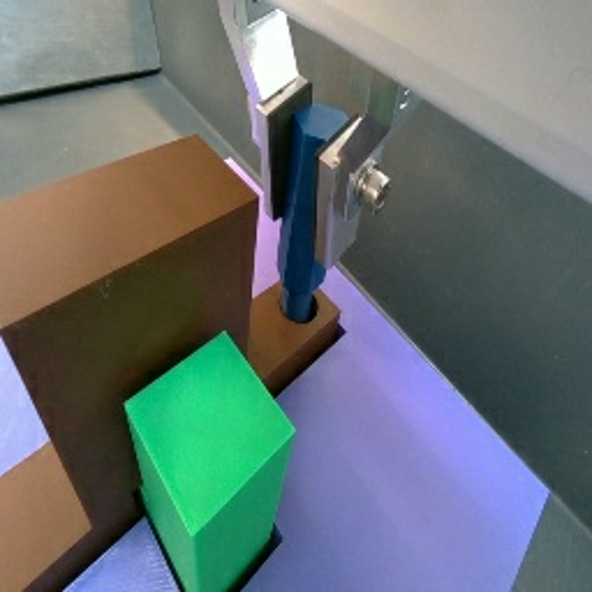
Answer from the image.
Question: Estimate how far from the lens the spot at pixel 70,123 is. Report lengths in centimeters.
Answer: 34.3

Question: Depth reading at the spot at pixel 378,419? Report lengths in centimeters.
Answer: 15.8

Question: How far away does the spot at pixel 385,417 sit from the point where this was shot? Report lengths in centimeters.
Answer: 15.9

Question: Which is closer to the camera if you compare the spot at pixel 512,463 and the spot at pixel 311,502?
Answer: spot at pixel 311,502

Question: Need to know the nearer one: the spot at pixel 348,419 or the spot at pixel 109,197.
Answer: spot at pixel 109,197

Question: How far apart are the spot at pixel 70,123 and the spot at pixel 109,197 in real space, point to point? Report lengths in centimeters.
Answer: 32.8

